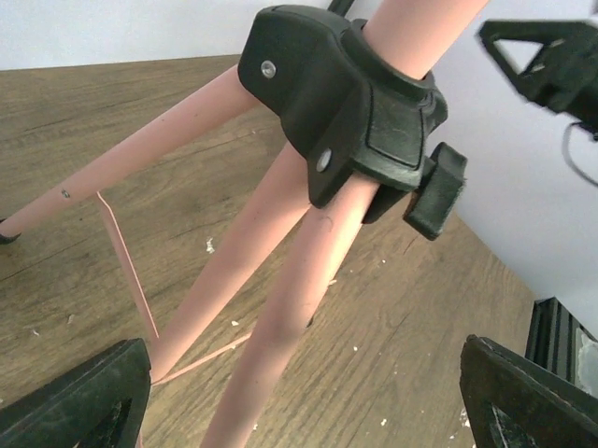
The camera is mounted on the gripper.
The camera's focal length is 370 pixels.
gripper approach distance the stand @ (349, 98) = 1.7 centimeters.
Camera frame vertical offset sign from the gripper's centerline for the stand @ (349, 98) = Up.
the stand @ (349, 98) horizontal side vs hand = Right.
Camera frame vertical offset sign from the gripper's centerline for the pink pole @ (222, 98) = Up.
